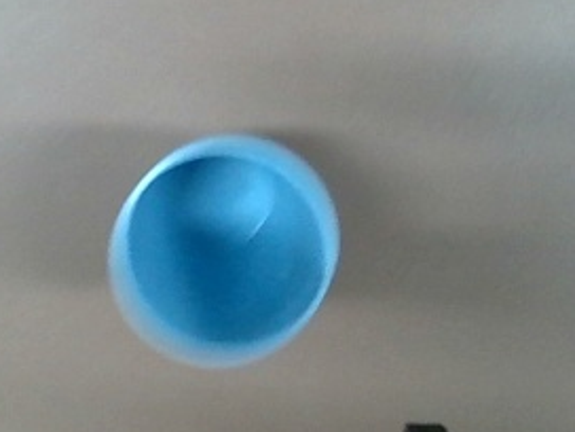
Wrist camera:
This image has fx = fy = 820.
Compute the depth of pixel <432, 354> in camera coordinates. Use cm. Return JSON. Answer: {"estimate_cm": 42.0}
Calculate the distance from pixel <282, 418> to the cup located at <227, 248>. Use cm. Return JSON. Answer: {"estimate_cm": 9.1}
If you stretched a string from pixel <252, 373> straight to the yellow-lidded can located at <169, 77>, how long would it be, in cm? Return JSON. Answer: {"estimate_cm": null}
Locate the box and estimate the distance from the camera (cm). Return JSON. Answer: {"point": null, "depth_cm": null}
